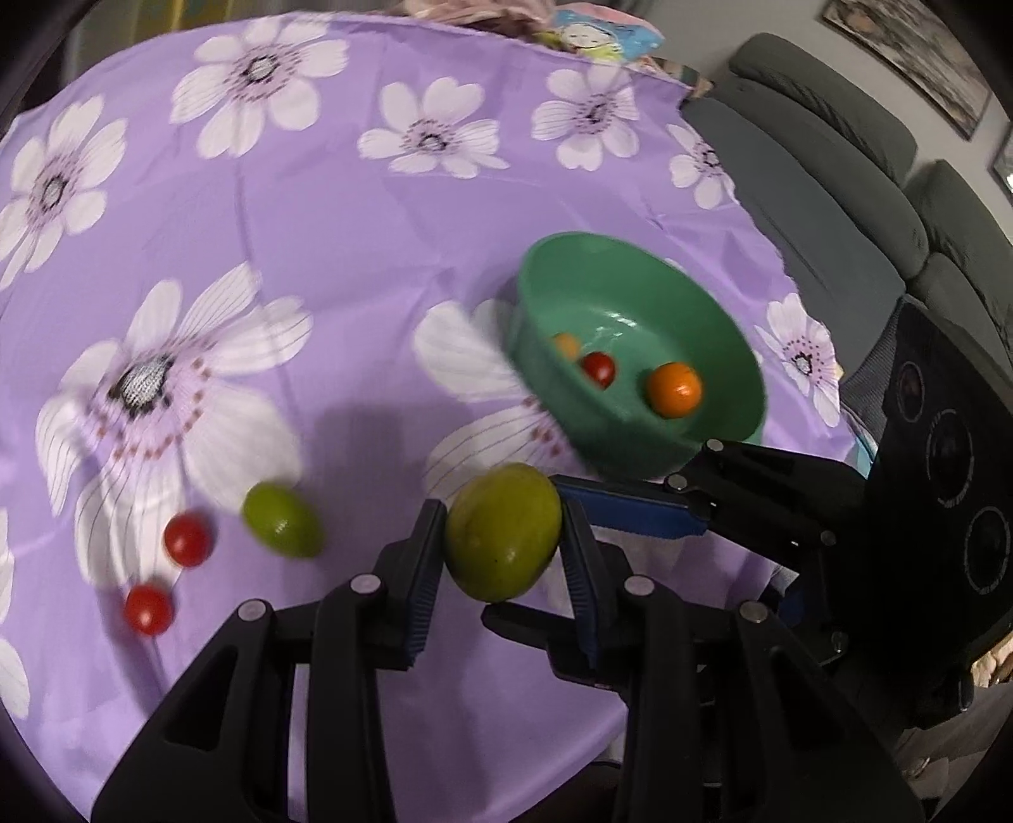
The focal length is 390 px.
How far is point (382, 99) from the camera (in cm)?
39.9
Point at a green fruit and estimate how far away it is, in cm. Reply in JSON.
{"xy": [504, 521], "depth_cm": 10.0}
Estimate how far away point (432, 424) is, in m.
0.231
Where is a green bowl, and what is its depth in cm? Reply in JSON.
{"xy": [631, 307], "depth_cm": 33.8}
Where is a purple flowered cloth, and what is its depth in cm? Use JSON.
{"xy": [265, 235], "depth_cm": 28.0}
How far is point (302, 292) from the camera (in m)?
0.253
